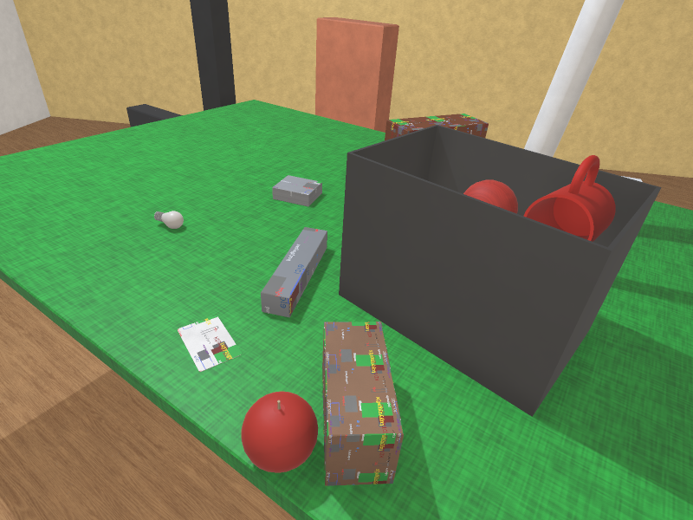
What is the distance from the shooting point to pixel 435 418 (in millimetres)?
464

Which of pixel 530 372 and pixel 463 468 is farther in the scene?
pixel 530 372

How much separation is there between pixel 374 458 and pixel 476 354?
18.6cm

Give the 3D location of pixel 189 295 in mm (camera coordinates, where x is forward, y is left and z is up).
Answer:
(615, 229, -51)

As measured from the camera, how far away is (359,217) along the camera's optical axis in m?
0.542

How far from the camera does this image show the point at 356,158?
1.664 feet

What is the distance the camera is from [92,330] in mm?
544

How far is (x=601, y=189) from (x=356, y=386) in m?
0.358

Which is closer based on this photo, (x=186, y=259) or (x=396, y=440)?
(x=396, y=440)

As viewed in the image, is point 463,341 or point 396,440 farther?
point 463,341

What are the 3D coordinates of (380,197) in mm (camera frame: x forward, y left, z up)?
(504, -41, 75)

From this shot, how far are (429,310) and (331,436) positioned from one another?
220mm

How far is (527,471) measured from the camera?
41.9cm

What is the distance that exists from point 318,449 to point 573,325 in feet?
0.906

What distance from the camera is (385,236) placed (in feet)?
1.714

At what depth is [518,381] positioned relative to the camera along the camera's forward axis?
1.533ft

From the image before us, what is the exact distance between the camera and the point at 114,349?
1.705 feet
